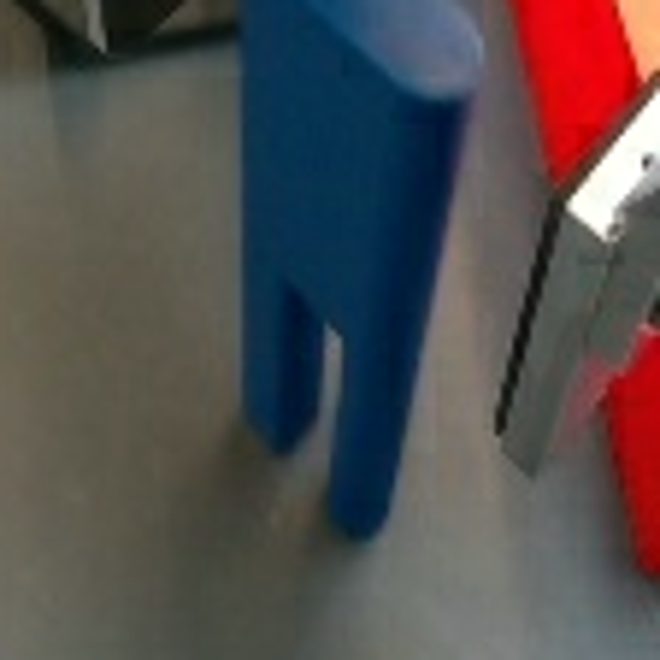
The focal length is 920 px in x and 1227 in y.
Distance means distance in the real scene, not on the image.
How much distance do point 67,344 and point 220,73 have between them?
8.1 cm

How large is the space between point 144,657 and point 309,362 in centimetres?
5.7

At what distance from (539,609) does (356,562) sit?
40mm

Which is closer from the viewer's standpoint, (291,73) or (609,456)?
(291,73)

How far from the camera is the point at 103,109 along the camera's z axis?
256 millimetres

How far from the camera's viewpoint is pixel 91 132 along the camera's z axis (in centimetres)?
25.2

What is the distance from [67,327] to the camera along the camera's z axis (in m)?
0.223

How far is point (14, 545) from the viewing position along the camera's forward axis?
7.73 inches

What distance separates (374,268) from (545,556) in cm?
8.4

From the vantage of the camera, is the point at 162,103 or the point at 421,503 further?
the point at 162,103

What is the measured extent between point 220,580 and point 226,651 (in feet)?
0.040

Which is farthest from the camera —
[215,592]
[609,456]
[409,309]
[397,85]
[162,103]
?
[162,103]

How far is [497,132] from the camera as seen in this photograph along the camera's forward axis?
0.264 m

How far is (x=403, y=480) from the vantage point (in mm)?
212

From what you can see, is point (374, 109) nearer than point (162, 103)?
Yes

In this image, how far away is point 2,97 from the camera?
25.6 centimetres

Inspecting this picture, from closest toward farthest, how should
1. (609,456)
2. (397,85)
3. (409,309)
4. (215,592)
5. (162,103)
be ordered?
(397,85)
(409,309)
(215,592)
(609,456)
(162,103)

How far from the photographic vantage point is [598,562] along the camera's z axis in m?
0.206

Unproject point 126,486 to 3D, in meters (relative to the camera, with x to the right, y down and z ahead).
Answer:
(-0.046, 0.026, 0.205)

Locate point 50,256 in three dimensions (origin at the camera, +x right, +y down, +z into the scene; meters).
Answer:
(-0.072, -0.014, 0.232)

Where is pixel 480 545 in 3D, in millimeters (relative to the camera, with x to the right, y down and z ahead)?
(33, 36, 206)

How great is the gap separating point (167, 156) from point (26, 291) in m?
0.049

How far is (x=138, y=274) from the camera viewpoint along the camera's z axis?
9.13 inches
